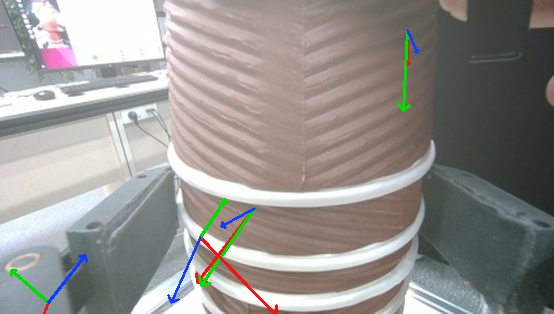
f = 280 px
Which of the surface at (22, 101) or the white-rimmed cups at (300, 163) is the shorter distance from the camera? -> the white-rimmed cups at (300, 163)
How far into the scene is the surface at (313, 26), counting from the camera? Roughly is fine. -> 5 centimetres
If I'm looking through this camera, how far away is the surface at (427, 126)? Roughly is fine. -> 7 centimetres
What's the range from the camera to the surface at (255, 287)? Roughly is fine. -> 7 centimetres
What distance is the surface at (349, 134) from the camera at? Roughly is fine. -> 6 centimetres
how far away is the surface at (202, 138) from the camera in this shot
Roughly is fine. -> 6 centimetres
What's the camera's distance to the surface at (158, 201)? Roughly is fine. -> 8 centimetres
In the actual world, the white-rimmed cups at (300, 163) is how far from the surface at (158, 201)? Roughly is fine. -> 5 centimetres
